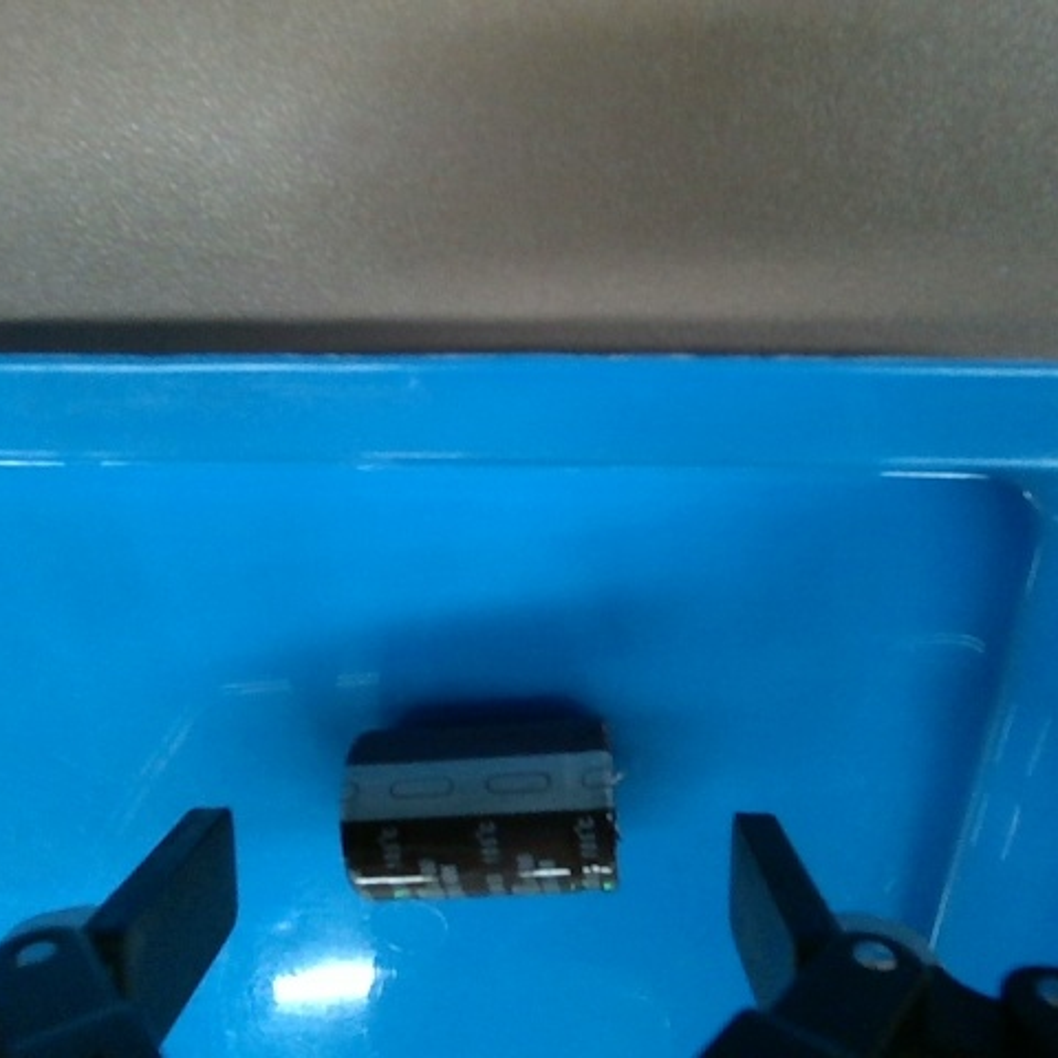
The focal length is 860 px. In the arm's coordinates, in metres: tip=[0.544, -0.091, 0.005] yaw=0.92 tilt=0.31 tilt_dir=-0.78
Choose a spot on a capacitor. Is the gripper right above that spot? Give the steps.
Capacitor: pixel (483, 825)
Going straight down, the gripper lands at: (487, 817)
Gap right in the picture ≈ 0.002 m
Gap up in the picture ≈ 0.022 m
Picture right, in the arm's axes = (cos(yaw), sin(yaw)) = (cos(0.92), sin(0.92)) = (0.606, 0.796)
Picture up, in the arm's axes = (-sin(yaw), cos(yaw)) = (-0.796, 0.606)
Move = gap right × picture right + gap up × picture up = 0.002 × (0.606, 0.796) + 0.022 × (-0.796, 0.606) = (-0.016, 0.015) m
Target = tip + move = (0.544, -0.091) + (-0.016, 0.015) = (0.528, -0.076) m
Length of the move = √((-0.016)² + 0.015²) = 0.022 m
Lined up (within 0.02 m)? 0.022 ≥ 0.02, so no
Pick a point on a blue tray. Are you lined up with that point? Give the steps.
Blue tray: pixel (708, 554)
Going straight down, the gripper lands at: (487, 817)
Gap right in the picture ≈ 0.041 m
Gap up in the picture ≈ 0.060 m
Picture right, in the arm's axes = (cos(yaw), sin(yaw)) = (cos(0.92), sin(0.92)) = (0.606, 0.796)
Picture up, in the arm's axes = (-sin(yaw), cos(yaw)) = (-0.796, 0.606)
Move = gap right × picture right + gap up × picture up = 0.041 × (0.606, 0.796) + 0.060 × (-0.796, 0.606) = (-0.023, 0.069) m
Target = tip + move = (0.544, -0.091) + (-0.023, 0.069) = (0.521, -0.022) m
Length of the move = √((-0.023)² + 0.069²) = 0.073 m
Lined up (within 0.02 m)? 0.073 ≥ 0.02, so no
